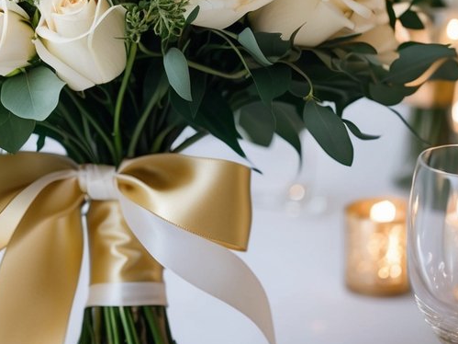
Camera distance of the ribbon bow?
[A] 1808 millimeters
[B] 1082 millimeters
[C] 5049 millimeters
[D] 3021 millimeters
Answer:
[B]
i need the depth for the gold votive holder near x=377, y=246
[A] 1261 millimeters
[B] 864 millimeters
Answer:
[A]
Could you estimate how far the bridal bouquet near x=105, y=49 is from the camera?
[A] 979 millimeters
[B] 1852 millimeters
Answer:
[A]
